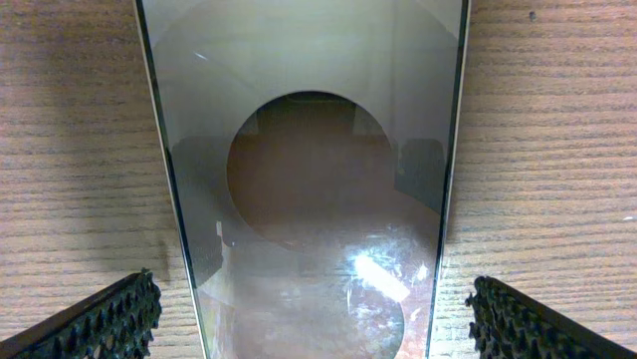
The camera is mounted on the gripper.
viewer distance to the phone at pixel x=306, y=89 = 8.5cm
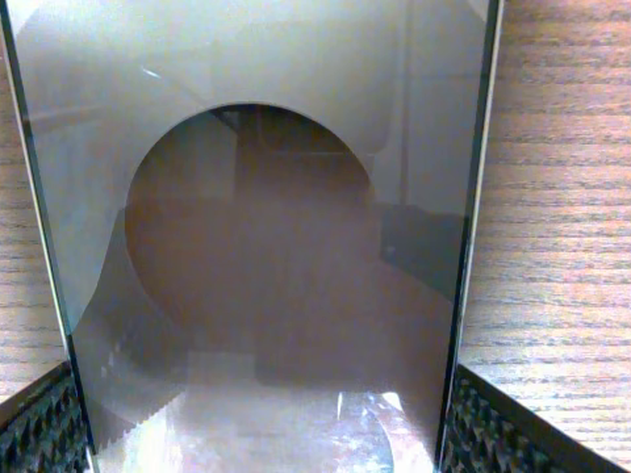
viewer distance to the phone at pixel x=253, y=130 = 7.2cm
